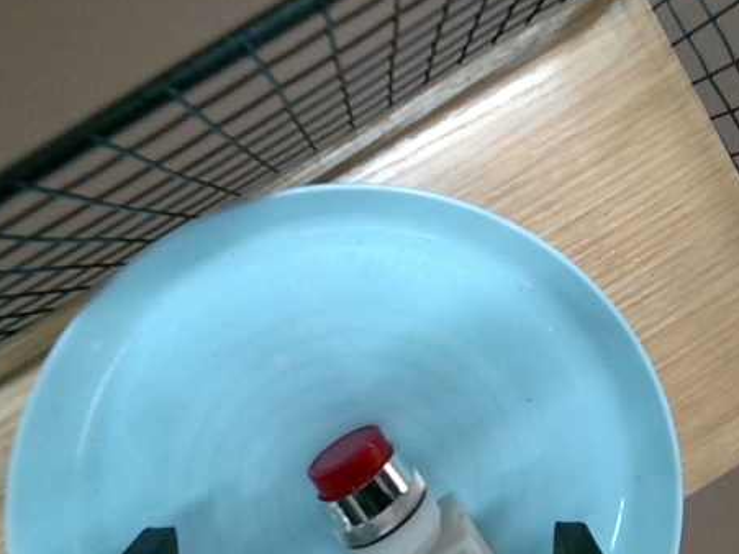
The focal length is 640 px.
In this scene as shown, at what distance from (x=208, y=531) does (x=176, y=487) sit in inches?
0.66

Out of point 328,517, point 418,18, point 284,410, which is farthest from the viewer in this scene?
point 284,410

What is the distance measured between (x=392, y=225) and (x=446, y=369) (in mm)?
46

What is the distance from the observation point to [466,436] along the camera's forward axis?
7.52 inches

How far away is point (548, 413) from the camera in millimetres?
189

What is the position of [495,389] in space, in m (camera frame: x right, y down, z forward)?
(0.038, 0.034, 0.190)

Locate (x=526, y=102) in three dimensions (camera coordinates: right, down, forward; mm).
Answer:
(47, -52, 187)

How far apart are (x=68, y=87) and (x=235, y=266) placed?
0.728ft

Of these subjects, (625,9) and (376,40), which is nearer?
(376,40)

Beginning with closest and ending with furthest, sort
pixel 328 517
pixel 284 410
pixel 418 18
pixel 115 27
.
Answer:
pixel 418 18, pixel 328 517, pixel 284 410, pixel 115 27

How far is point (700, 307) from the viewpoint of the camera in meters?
0.191

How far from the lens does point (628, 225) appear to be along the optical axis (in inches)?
7.47

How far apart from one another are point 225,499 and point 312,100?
0.395 feet

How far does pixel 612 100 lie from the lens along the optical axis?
0.188 m

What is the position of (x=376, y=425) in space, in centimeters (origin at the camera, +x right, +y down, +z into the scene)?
(0.2, 4.5, 19.0)

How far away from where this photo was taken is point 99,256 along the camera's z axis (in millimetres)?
164

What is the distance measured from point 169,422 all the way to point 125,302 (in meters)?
0.039

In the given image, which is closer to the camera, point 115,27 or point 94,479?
point 94,479

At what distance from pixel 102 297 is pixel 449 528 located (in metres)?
0.110

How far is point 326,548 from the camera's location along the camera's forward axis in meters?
0.192

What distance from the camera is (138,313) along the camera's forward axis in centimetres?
17.8

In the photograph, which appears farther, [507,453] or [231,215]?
[507,453]

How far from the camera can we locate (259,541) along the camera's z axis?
0.192 metres
